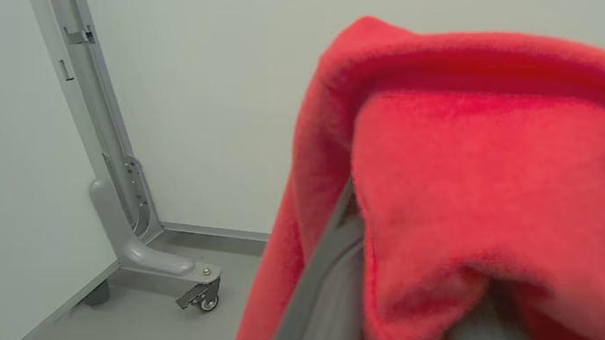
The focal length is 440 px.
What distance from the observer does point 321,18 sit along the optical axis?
63.3 centimetres

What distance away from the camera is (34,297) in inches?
29.86

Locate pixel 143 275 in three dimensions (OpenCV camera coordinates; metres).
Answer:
(-0.291, 0.196, 0.913)

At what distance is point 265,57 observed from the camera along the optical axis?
2.304 feet

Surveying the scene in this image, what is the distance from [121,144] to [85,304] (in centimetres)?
30.8

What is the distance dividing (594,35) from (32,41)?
0.789 m

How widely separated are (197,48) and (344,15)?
0.870 ft

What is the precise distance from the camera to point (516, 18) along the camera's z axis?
1.702ft

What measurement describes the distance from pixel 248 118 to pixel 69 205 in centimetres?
31.3

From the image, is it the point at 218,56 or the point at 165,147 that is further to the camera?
the point at 165,147

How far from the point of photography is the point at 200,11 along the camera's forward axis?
71.1 centimetres

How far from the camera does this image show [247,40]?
70.2cm

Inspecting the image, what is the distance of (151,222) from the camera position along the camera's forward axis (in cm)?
97.8

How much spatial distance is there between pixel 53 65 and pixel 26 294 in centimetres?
34.7

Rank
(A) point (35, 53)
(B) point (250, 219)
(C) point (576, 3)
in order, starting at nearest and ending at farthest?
(C) point (576, 3)
(A) point (35, 53)
(B) point (250, 219)

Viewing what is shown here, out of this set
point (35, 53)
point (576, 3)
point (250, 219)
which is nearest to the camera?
point (576, 3)

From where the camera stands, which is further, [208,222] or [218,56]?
[208,222]

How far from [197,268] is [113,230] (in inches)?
6.31

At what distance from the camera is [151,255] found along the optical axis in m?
0.863

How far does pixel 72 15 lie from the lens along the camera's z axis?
30.45 inches

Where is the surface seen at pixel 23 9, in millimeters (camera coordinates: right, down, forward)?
(-396, -232, 677)

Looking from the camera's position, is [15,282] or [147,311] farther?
[147,311]

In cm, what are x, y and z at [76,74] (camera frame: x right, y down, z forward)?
(-36.8, -16.0, 78.2)
